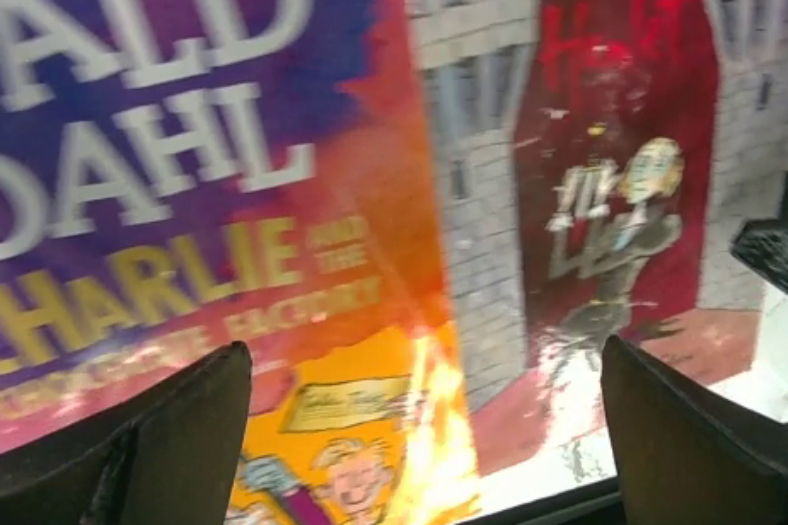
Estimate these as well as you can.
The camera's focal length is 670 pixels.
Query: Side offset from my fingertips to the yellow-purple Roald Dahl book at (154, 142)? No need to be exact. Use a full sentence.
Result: The off-center distance of the yellow-purple Roald Dahl book at (154, 142) from the gripper centerline is 6 cm to the left.
